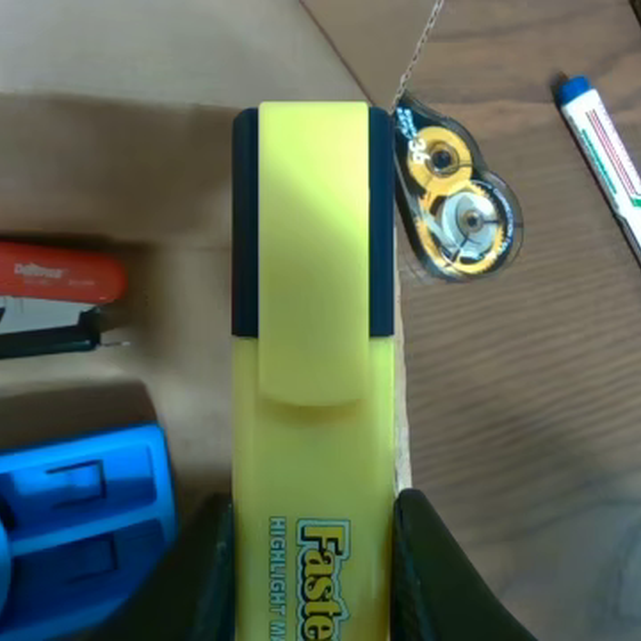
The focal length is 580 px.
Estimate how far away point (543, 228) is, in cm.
26.0
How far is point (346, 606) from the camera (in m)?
0.08
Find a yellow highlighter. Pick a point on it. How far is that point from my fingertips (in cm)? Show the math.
Where the fingertips would meet: at (297, 526), depth ~ 9.5 cm
Yellow highlighter: at (312, 148), depth ~ 7.9 cm
Forward = object depth - fingertip depth = 7.9 - 9.5 = -1.6 cm
Right of the fingertips ~ 0.2 cm
Down from the fingertips ~ -5.7 cm
Straight-line distance = sqrt(forward**2 + right**2 + down**2) = sqrt((-1.6)**2 + 0.2**2 + (-5.7)**2) = 5.9 cm
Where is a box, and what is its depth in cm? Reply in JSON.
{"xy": [11, 118], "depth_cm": 10.8}
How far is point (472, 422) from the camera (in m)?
0.24
